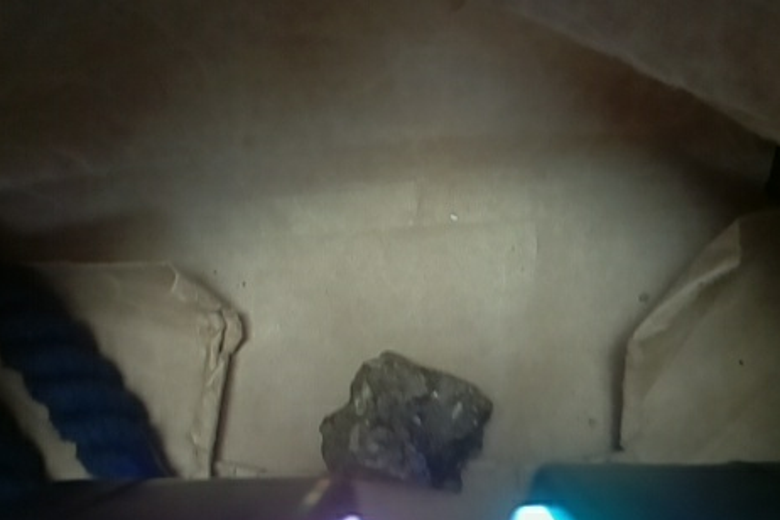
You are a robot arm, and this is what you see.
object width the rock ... 3.7cm
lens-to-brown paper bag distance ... 14.2cm
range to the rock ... 14.0cm
